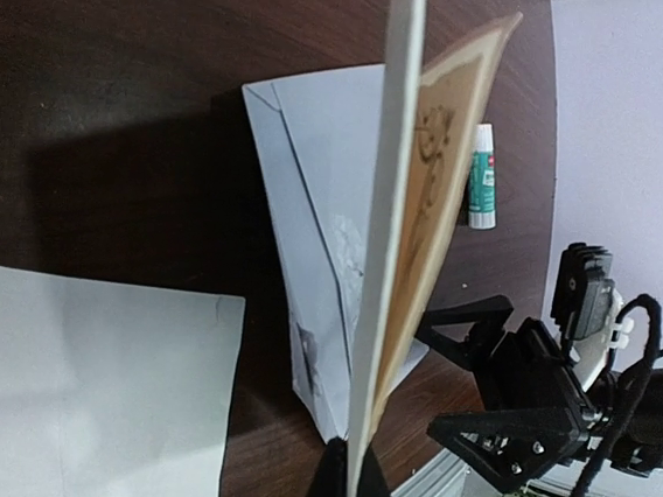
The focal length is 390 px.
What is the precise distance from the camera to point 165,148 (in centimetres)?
13.8

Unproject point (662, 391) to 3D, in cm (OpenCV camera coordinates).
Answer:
(21.8, 9.4, 18.3)

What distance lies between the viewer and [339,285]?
0.218 m

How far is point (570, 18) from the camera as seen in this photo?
582mm

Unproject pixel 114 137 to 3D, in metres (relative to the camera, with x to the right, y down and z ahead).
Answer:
(-0.078, -0.040, 0.123)

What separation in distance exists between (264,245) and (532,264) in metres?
0.470

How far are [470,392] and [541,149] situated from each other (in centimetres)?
35.6

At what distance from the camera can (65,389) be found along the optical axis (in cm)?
11.6

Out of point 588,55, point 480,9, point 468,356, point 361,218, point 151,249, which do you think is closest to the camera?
point 151,249

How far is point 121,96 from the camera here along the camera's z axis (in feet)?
0.401

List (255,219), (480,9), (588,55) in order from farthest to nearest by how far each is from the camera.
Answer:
(588,55)
(480,9)
(255,219)

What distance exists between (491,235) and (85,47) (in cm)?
37.6

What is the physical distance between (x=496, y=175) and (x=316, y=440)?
30.7 cm

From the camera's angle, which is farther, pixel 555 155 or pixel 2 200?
pixel 555 155

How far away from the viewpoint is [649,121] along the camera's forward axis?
0.507 m

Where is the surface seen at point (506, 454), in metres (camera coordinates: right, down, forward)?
(0.101, 0.121, 0.193)

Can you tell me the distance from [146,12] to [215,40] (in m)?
0.033

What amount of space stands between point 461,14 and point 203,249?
11.88 inches

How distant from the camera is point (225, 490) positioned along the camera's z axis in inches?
6.85

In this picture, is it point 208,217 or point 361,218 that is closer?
point 208,217

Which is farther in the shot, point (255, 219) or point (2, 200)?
point (255, 219)

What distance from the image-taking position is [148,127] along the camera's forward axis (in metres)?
0.132

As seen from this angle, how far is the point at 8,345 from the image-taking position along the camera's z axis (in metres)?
0.100
